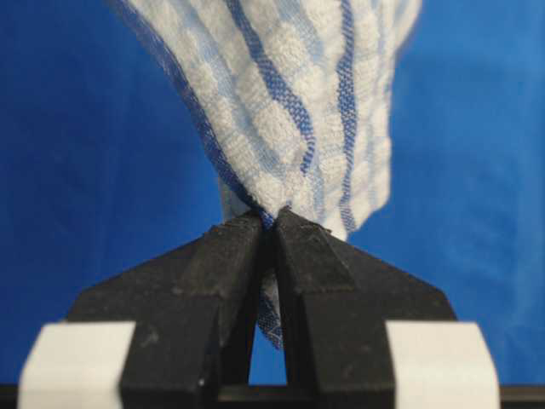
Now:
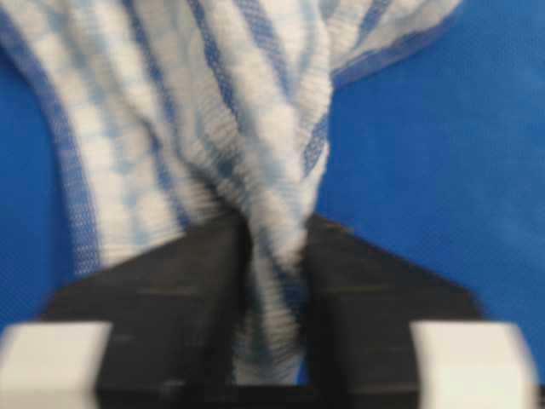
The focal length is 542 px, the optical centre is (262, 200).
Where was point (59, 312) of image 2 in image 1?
on the gripper
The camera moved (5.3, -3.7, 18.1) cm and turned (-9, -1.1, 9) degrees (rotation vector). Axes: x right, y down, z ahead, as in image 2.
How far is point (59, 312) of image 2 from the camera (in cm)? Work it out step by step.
Same point in image 1: it moves with the camera, so can't triangulate
Depth by eye ~ 9.1 cm
